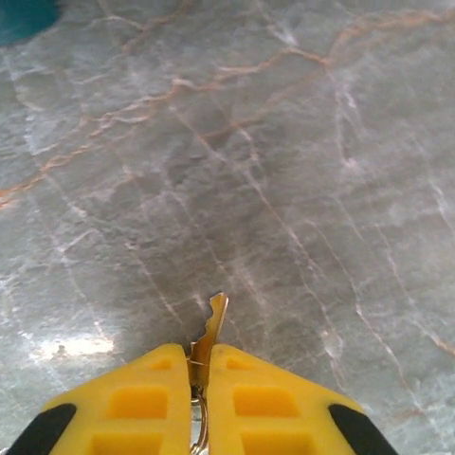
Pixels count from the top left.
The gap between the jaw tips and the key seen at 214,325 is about one centimetre.
